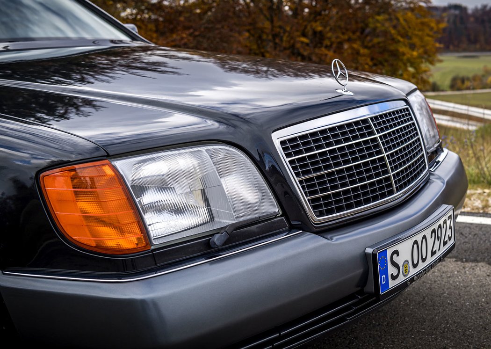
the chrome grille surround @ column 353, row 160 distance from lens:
228.7 cm
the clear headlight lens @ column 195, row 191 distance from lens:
199.8 cm
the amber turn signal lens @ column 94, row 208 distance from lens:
191.4 cm
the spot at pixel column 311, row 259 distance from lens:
203.2 cm
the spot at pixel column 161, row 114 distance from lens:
209.9 cm
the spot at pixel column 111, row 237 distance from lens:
192.1 cm
